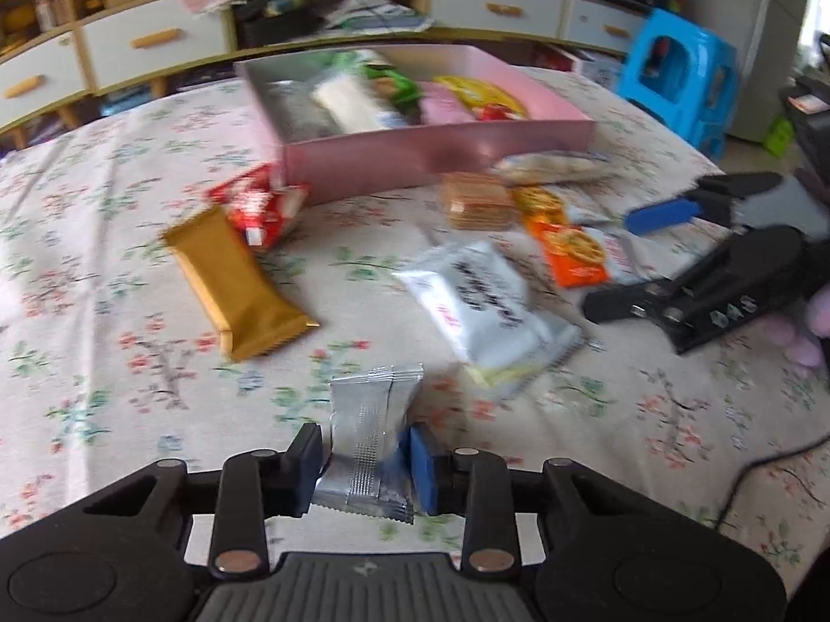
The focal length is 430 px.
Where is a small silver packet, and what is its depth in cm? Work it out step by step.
Location: (365, 478)
Edges: (362, 513), (372, 370)
Span in pixels = sqrt((372 - 362)**2 + (513 - 370)**2) = 143 px
True span ~ 4.7 cm
Depth = focal length * true span / span in pixels = 430 * 4.7 / 143 = 14.1 cm
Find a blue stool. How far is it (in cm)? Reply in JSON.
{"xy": [690, 89], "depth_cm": 85.7}
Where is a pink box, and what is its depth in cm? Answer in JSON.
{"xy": [336, 167], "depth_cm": 23.7}
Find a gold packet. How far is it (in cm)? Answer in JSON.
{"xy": [253, 319], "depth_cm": 19.2}
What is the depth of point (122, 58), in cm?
78.4
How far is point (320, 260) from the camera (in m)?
0.224
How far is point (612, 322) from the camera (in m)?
0.203
